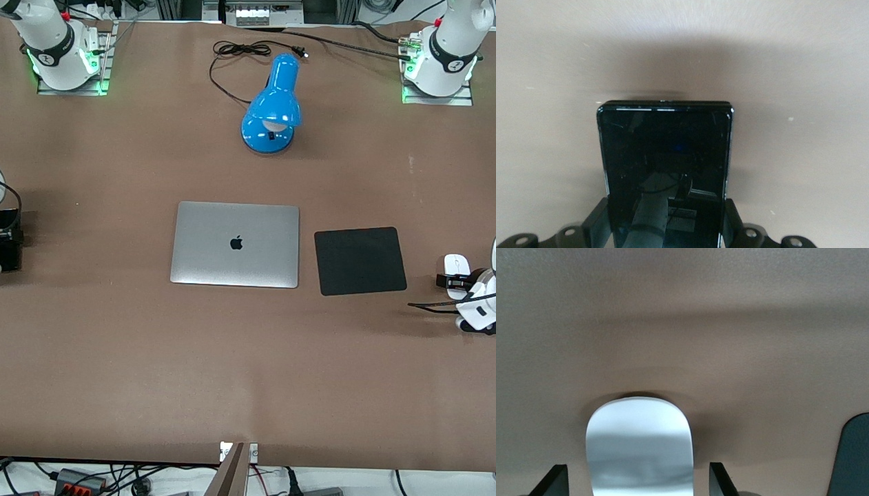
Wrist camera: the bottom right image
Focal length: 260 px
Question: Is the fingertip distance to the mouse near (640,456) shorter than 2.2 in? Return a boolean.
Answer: true

